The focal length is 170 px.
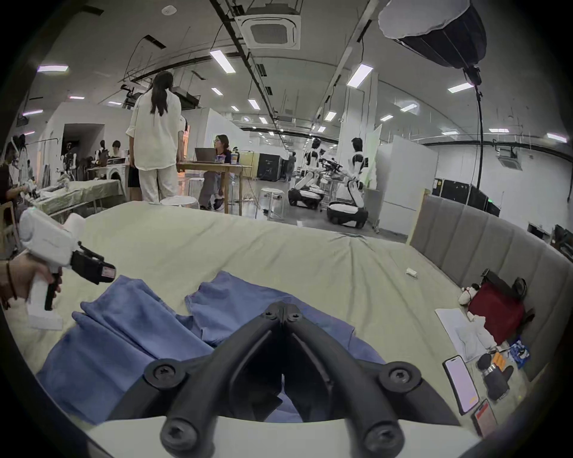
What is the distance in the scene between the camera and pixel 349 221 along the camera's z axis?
8.962 ft

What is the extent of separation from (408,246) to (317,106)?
8.012m

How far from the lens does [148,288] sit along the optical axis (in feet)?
0.972

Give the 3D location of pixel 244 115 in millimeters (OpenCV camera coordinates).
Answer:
(-2025, -5513, 6880)

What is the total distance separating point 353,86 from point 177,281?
515.6 cm

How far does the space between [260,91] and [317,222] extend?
5.385 metres

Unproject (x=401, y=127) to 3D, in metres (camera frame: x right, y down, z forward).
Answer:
(4.992, -4.435, 5.432)

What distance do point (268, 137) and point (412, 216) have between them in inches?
282.91

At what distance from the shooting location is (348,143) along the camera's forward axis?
4.995 meters

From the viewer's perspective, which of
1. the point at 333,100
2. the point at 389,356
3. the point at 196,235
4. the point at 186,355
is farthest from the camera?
the point at 333,100

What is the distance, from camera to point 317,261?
585mm

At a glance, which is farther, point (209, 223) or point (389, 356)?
point (209, 223)

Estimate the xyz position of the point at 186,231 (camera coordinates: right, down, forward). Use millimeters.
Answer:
(-417, 9, 633)

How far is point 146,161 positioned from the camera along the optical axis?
41.73 inches

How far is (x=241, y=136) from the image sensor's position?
7.598m

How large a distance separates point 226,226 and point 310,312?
0.560 m

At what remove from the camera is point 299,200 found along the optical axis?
3.550 m

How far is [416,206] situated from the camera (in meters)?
2.498

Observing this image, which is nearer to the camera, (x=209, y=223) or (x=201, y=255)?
(x=201, y=255)

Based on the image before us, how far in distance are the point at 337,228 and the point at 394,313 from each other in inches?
92.09

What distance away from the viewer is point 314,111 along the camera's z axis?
268.25 inches

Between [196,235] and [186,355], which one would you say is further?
[196,235]

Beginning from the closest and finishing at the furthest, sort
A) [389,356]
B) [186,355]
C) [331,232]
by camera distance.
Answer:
[186,355] < [389,356] < [331,232]
